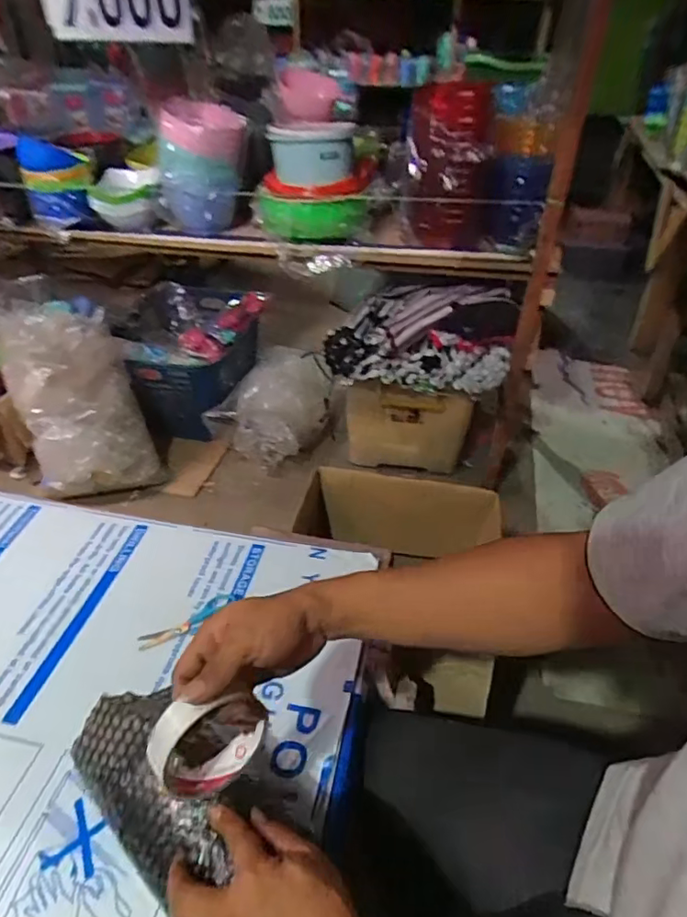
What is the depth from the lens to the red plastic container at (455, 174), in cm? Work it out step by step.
Edges: (452, 80), (445, 249)
True size parallel to the image plane ≈ 34.9 cm
Size in pixels = √((452 − 445)² + (249 − 80)²) = 169 px
Focal length ≈ 540 px
Depth = focal length × true size ÷ size in pixels = 540 × 34.9 ÷ 169 = 111.5 cm
